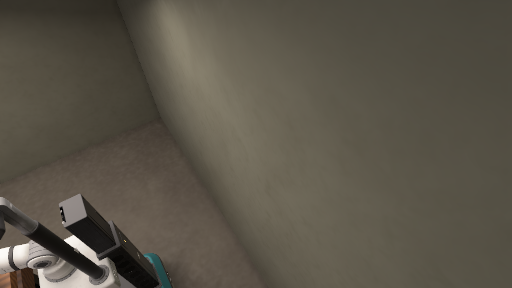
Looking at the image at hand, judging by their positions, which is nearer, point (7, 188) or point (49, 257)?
point (49, 257)

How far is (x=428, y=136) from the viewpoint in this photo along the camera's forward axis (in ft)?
1.363

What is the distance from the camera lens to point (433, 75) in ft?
1.213

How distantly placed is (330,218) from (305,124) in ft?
0.947

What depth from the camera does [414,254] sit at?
0.557 m

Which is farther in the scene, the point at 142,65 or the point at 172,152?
the point at 172,152

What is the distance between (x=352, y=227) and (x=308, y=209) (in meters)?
0.198

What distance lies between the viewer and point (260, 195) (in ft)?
4.199

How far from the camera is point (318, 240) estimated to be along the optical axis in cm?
93.7

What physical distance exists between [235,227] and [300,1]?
1988 millimetres

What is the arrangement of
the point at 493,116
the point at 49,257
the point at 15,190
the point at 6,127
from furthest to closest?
the point at 15,190, the point at 6,127, the point at 49,257, the point at 493,116

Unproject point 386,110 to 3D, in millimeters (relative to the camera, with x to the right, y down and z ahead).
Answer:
(210, -54, 460)

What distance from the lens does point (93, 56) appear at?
2562mm

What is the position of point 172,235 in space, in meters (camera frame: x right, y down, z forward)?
(-0.718, 0.787, 2.457)

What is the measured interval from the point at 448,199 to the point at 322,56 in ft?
1.035

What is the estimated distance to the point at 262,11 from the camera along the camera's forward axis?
636 millimetres

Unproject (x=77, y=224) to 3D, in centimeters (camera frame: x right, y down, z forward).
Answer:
(-73.1, 33.0, 117.0)

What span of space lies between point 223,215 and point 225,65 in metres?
1.827

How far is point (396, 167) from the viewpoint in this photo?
0.497 meters

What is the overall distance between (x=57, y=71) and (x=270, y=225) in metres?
2.343

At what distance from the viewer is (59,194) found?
108.05 inches

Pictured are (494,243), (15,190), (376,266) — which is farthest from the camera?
(15,190)

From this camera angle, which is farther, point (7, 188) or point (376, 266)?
point (7, 188)
